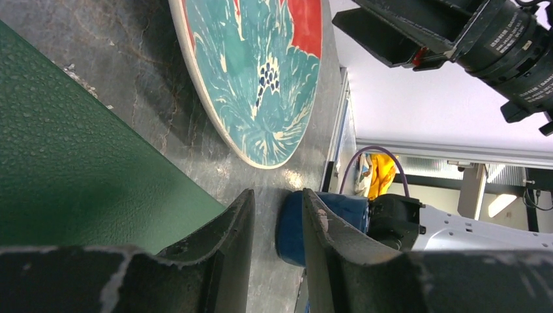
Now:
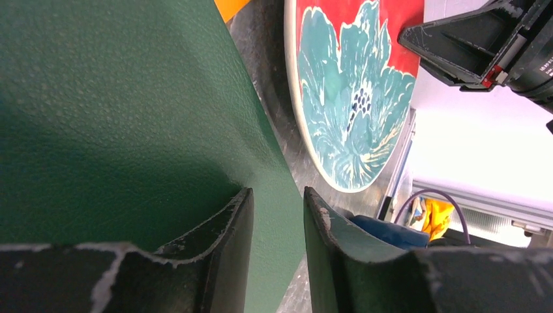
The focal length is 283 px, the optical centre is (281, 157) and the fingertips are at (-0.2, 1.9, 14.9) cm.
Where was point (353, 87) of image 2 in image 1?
[258, 59]
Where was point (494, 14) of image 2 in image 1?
out of view
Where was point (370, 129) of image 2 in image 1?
[280, 107]
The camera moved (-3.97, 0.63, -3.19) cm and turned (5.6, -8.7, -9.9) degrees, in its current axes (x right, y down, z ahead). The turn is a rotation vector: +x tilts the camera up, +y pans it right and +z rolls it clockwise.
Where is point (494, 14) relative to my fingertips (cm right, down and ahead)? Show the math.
In image 1: out of view, so can't triangulate
Depth by eye ≈ 24.6 cm
Right of the camera ≈ 18.8 cm
Down from the camera ≈ -12.6 cm
Offset = (right, down, depth) − fingertips = (18.8, -12.6, 24.6) − (-0.2, 1.9, 14.9) = (19.0, -14.5, 9.7) cm
Would closing now pinch that exact spot? no
